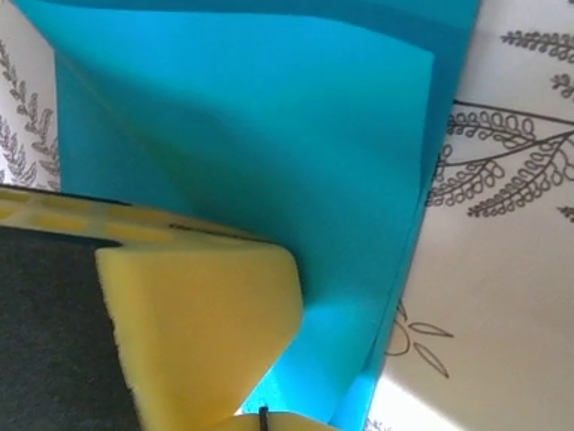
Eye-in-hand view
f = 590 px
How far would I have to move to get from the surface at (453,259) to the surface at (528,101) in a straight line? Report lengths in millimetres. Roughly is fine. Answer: It's about 25 mm.
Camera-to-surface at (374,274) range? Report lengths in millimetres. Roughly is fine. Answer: The camera is 95 mm from the surface at (374,274).
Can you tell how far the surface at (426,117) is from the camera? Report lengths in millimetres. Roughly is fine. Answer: It's about 80 mm away.
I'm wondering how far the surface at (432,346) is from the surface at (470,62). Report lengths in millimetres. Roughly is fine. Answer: approx 44 mm
